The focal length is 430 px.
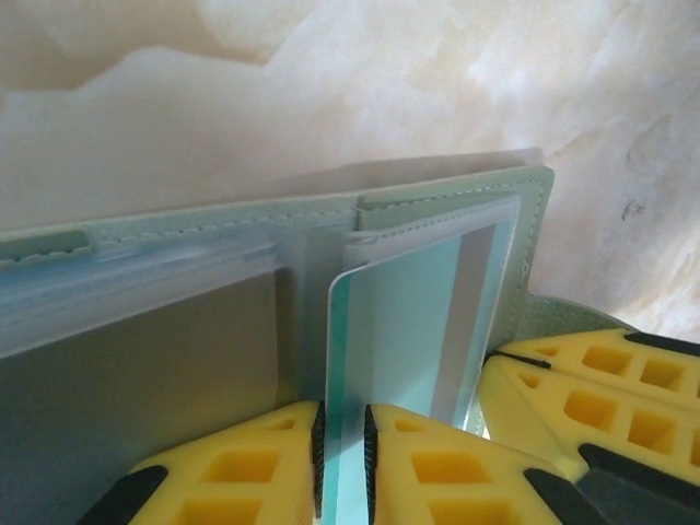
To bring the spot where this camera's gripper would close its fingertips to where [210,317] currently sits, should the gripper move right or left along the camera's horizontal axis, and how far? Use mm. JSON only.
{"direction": "left", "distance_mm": 23}

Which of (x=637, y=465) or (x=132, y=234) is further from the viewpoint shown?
(x=637, y=465)

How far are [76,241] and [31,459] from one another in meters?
0.032

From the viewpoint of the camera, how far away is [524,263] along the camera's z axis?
11.8 centimetres

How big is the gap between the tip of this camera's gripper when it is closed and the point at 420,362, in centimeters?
2.4

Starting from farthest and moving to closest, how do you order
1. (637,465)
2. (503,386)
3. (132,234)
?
(503,386), (637,465), (132,234)

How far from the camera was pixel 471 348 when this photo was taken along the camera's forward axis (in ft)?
0.377

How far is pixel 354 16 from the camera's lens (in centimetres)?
7.0

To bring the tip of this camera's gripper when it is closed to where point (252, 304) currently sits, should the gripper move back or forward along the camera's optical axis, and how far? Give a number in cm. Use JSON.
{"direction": "back", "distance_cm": 1.9}

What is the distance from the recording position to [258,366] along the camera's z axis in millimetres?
80

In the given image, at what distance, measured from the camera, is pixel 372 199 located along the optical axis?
0.265 ft

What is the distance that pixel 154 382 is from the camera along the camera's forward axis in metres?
0.069

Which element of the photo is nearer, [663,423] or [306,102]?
[306,102]

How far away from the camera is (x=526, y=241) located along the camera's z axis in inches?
4.50

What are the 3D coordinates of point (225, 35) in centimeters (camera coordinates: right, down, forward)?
(-1.7, -3.3, 6.1)

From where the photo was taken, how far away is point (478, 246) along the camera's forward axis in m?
0.100

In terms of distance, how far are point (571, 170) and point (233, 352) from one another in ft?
0.332

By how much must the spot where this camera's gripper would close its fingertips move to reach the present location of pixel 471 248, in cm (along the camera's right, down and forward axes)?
(2.9, -3.8, 0.6)

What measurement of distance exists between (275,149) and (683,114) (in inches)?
5.54

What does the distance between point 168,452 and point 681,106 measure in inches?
6.72

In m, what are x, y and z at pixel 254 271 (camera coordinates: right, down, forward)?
(-0.015, 0.001, 0.073)

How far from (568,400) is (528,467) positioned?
1.91 inches

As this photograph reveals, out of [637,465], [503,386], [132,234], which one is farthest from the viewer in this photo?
[503,386]

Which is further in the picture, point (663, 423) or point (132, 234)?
point (663, 423)

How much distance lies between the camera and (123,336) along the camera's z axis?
63mm

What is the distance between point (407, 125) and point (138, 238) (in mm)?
53

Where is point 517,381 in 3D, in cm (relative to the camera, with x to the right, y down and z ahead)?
(4.5, 3.0, 11.0)
